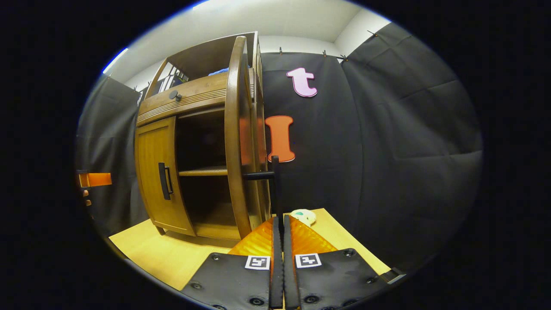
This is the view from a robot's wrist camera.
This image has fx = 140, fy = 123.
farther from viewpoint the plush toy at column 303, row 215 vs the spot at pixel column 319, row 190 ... spot at pixel column 319, row 190
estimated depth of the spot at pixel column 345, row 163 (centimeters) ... 85
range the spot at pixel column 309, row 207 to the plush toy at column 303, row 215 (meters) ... 0.27
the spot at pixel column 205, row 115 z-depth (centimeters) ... 41
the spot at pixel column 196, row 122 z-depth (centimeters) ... 49
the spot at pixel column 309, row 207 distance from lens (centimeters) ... 87
